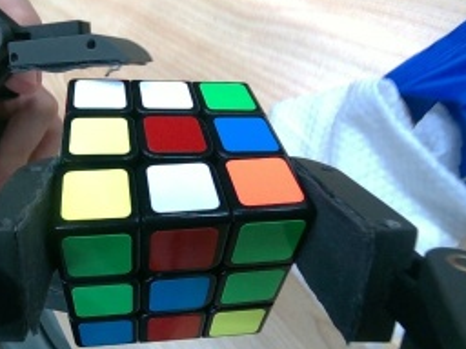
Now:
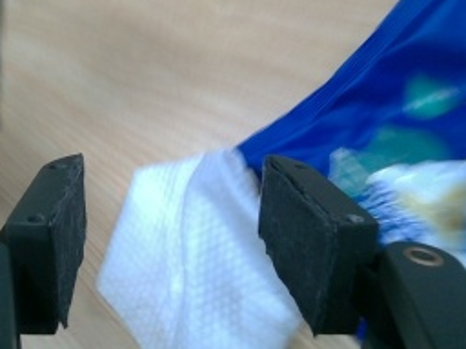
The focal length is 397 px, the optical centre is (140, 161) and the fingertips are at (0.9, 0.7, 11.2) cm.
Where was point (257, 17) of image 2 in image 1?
out of view
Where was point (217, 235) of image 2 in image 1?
[367, 164]
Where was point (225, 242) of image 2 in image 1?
[376, 170]
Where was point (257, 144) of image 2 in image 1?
[411, 71]
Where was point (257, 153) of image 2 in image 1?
[411, 81]
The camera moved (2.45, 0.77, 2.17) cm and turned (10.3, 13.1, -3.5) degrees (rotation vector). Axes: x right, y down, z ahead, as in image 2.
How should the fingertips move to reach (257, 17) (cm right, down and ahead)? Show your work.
In image 1: out of view, so can't triangulate
Depth ≈ 23.3 cm
Right of the camera = (x - centre x) * depth / focal length = (257 - 140) * 23.3 / 397 = 6.9 cm
Down from the camera = (y - centre y) * depth / focal length = (17 - 161) * 23.3 / 397 = -8.5 cm
From the fingertips = (right, down, depth) - fingertips = (6.9, -8.5, 23.3) - (0.9, 0.7, 11.2) = (6.0, -9.2, 12.1) cm
Would the fingertips close on that exact spot? no
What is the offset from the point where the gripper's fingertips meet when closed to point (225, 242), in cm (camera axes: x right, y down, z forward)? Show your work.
In image 1: (376, 170)
Lens distortion: small
Corrected for the turn = (376, 170) rotated by (-10.3, -13.1, 3.5) degrees = (267, 249)
Parallax in x = 267 - 225 = 42 px
Pixels from centre = 267 - 140 = 127 px
Depth = (focal length * move right - pixels from centre * move ahead) / parallax = (397 * 2.45 - 127 * 2.17) / 42 = (972.65 - 275.59) / 42 = 697.06 / 42 = 16.6 cm
Right of the camera = (x - centre x) * depth / focal length = (225 - 140) * 16.6 / 397 = 3.6 cm
Down from the camera = (y - centre y) * depth / focal length = (242 - 161) * 16.6 / 397 = 3.4 cm
From the fingertips = (right, down, depth) - fingertips = (3.6, 3.4, 16.6) - (0.9, 0.7, 11.2) = (2.7, 2.7, 5.4) cm
Would the fingertips close on that exact spot? no
